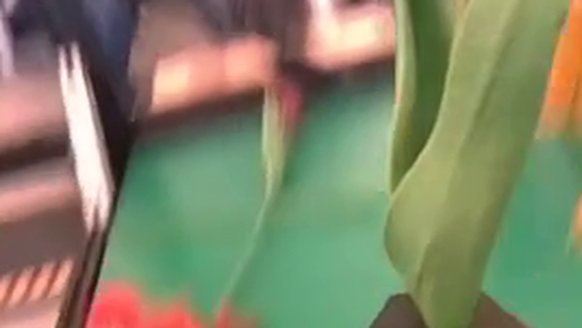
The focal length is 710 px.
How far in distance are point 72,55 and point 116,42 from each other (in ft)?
0.14

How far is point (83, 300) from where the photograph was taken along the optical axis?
53.6 cm

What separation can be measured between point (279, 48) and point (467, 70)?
0.70m

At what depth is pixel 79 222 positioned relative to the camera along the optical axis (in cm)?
63.3

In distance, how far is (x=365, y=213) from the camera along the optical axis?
541 millimetres

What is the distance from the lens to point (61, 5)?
0.66m

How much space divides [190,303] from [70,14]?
0.31m

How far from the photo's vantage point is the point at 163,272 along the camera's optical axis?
21.50 inches

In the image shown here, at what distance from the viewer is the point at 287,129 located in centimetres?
68.9

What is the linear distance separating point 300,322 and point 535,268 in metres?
0.16

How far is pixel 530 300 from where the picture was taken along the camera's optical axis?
0.42m

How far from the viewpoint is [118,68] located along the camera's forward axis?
710 millimetres

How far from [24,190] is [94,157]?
0.354 feet

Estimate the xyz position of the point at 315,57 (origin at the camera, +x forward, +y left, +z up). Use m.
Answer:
(0.755, -0.028, 0.111)

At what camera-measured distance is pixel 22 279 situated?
0.58 m

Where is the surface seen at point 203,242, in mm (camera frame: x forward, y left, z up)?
(569, 69, -63)

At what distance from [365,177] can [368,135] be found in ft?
0.22

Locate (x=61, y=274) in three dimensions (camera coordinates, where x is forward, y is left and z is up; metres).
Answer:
(0.573, 0.180, -0.089)
